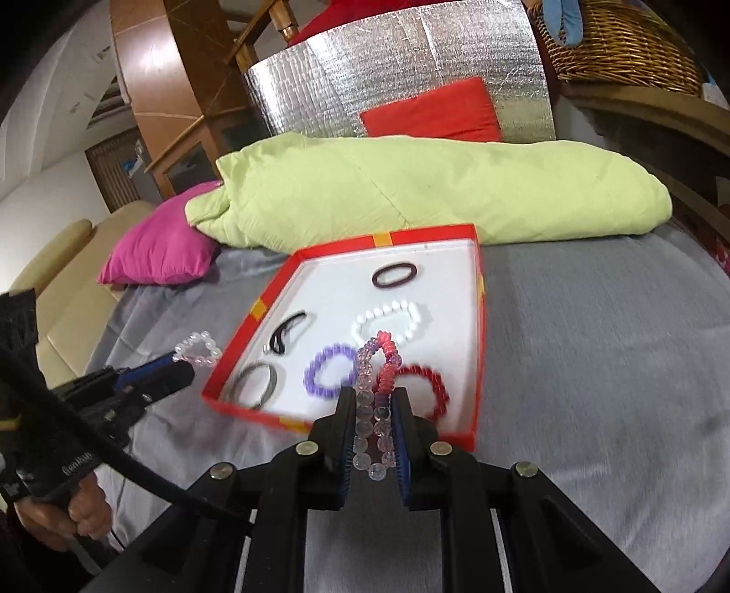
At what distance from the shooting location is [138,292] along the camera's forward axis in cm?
57.4

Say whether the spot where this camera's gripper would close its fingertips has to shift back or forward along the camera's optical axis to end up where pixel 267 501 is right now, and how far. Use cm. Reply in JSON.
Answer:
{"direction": "back", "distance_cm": 7.6}

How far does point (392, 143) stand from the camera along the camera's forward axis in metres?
0.36

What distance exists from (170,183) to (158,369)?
1.15m

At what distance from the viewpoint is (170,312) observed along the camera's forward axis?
54.5 cm

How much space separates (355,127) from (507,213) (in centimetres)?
75.9

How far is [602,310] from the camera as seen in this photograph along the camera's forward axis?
20.4 centimetres

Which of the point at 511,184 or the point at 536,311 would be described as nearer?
the point at 536,311

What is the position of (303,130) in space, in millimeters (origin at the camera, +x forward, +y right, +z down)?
(825, -242, -693)

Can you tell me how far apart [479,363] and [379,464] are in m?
0.12

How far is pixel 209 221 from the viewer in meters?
0.48

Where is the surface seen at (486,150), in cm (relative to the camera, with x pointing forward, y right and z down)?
(31.7, 16.4, -24.0)

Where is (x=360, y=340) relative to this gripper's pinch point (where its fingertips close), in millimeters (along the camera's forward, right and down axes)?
(130, -10, -19)

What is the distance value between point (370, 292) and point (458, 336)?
124mm

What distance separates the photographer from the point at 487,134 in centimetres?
61.1

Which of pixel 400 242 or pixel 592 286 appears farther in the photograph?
pixel 400 242

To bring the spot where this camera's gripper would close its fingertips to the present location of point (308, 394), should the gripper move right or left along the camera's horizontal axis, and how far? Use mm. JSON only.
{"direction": "left", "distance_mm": 56}

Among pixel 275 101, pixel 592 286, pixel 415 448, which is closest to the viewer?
pixel 415 448

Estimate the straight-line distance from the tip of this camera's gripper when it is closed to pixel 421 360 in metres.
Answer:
0.11

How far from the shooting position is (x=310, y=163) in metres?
0.38

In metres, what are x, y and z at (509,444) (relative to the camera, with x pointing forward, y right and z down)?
(0.157, 0.093, 0.082)

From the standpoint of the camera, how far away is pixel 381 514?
15.0 centimetres

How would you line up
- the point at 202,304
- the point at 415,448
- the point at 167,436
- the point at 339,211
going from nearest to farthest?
the point at 415,448 < the point at 167,436 < the point at 339,211 < the point at 202,304

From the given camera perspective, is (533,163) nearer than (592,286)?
No

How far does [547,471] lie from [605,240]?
1.058 ft

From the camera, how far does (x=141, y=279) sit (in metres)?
0.53

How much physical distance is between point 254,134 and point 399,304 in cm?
101.4
